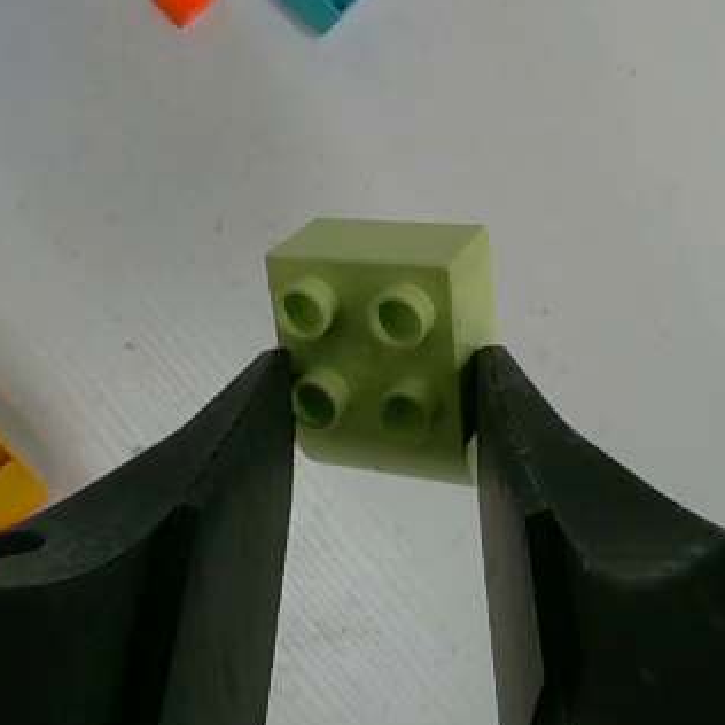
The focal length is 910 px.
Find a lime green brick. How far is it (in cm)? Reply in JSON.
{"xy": [382, 303], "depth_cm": 13.5}
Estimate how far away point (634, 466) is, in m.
0.40
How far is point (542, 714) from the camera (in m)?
0.07
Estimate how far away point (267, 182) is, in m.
0.34
